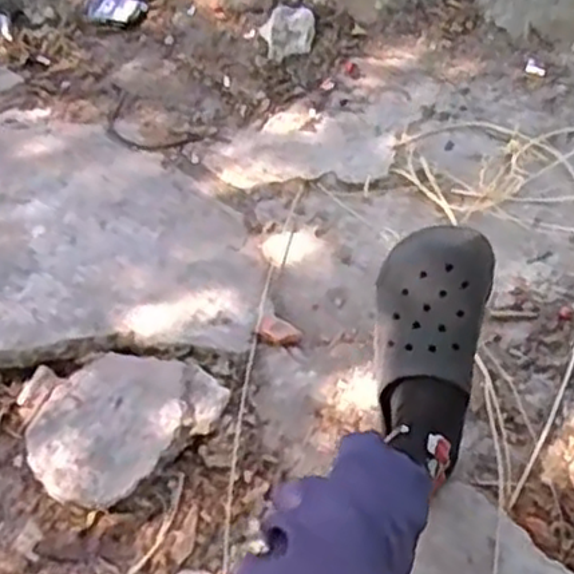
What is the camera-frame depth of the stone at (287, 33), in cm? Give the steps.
Opposite edges: (281, 3), (281, 62)
Real span across the line of sight ≈ 10.2 cm
Span in the image = 62 − 3 = 59 px
Focal length ≈ 890 px
Distance from the camera = focal length × real span ÷ span in the image = 890 × 10.2 ÷ 59 = 153.9 cm
